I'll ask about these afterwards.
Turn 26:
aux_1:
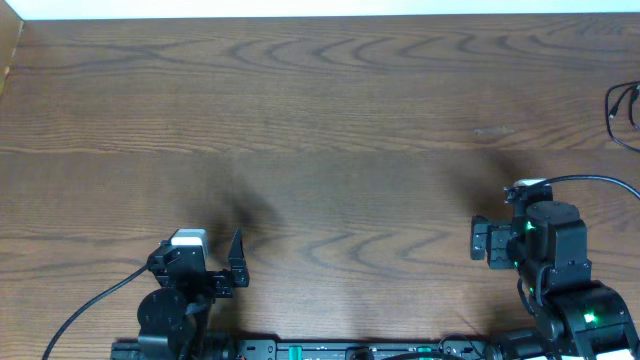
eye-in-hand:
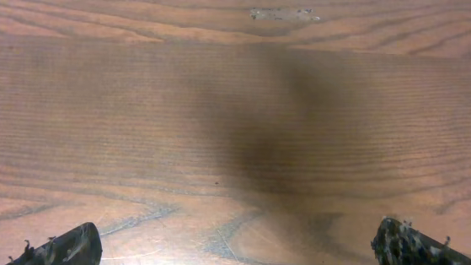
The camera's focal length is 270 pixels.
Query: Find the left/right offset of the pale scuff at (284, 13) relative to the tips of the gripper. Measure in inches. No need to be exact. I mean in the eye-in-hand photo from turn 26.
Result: 2 in to the right
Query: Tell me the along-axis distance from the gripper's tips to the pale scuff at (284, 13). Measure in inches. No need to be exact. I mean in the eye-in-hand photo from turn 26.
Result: 11 in
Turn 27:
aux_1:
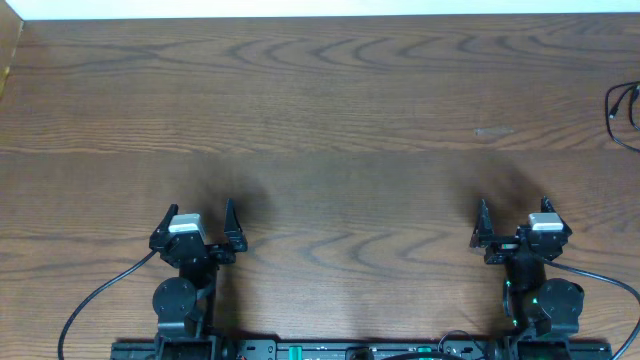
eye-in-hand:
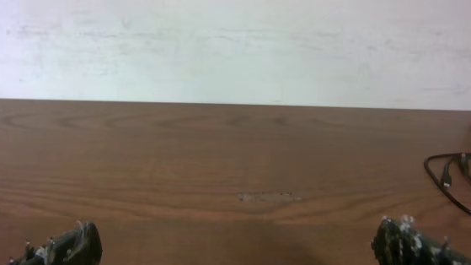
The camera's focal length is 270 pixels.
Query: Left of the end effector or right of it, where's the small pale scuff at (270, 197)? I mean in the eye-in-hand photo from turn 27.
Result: right
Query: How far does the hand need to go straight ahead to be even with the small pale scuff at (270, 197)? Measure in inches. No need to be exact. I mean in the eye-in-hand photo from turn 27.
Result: 9 in
